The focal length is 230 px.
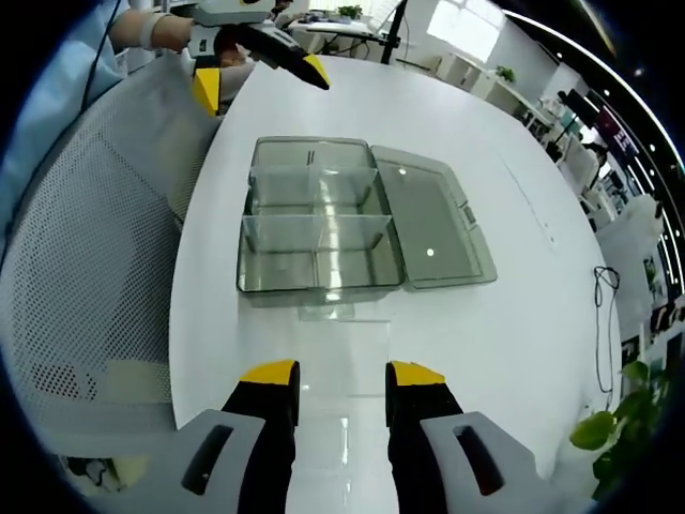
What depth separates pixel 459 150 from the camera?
34.6 centimetres

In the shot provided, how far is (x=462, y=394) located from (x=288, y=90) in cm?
54.4

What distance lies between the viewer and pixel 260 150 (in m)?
0.20

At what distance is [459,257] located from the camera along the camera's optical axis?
20.1cm

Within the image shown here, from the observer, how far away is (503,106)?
2.31 meters

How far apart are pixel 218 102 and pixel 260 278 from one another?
0.494ft

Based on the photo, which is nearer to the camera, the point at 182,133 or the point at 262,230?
the point at 262,230

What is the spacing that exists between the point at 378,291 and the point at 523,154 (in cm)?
71.0

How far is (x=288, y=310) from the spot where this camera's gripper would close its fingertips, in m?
0.07

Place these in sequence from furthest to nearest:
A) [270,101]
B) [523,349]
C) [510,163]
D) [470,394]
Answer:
[510,163] > [270,101] > [523,349] > [470,394]

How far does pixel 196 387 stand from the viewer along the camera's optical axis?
0.13 meters

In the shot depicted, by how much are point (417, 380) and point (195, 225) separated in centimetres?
22.9

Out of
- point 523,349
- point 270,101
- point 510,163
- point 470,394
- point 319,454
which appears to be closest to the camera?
point 319,454

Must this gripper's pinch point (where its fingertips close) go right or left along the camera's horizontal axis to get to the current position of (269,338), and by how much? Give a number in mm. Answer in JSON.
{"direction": "left", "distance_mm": 62}

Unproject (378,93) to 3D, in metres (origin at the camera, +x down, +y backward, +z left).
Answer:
(-0.369, -0.394, -0.077)

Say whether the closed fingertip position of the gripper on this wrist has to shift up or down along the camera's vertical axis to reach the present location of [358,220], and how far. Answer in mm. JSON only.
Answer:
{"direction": "up", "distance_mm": 93}

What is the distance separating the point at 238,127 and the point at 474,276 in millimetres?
363

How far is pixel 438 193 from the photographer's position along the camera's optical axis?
23.4 centimetres

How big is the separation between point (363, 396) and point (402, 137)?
358 millimetres

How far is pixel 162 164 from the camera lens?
19.1 centimetres

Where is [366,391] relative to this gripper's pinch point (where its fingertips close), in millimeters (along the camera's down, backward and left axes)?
(42, -34, -15)

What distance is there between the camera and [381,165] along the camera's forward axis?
8.98 inches

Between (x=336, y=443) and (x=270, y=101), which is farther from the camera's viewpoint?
(x=270, y=101)

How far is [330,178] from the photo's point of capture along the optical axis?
0.19 metres

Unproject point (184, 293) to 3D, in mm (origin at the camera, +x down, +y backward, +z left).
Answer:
(29, -163, 140)

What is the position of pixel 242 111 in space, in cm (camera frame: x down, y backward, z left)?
(-25.0, -29.0, 16.8)
